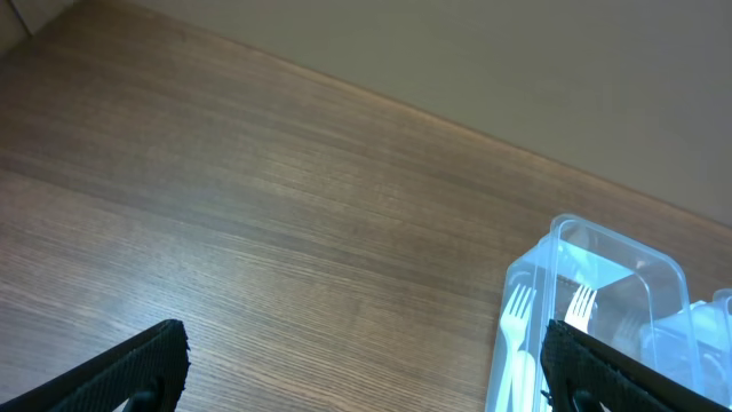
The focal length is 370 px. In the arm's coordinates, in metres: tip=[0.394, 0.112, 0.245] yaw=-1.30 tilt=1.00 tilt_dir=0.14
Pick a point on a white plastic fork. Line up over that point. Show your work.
White plastic fork: at (583, 299)
Spot straight below the gripper: (303, 398)
Gap right in the image ≈ 0.302 m
Gap up in the image ≈ 0.103 m
Image right, in the arm's axes = (cos(yaw), sin(yaw)) = (cos(-1.30), sin(-1.30)) = (0.267, -0.964)
Image up, in the arm's axes = (-sin(yaw), cos(yaw)) = (0.964, 0.267)
Move = gap right × image right + gap up × image up = 0.302 × (0.267, -0.964) + 0.103 × (0.964, 0.267) = (0.180, -0.264) m
New position = tip + move = (0.394, 0.112) + (0.180, -0.264) = (0.574, -0.152) m
Distance to move = √(0.180² + (-0.264)²) = 0.320 m
Lined up already (within 0.02 m)? 0.320 ≥ 0.02, so no
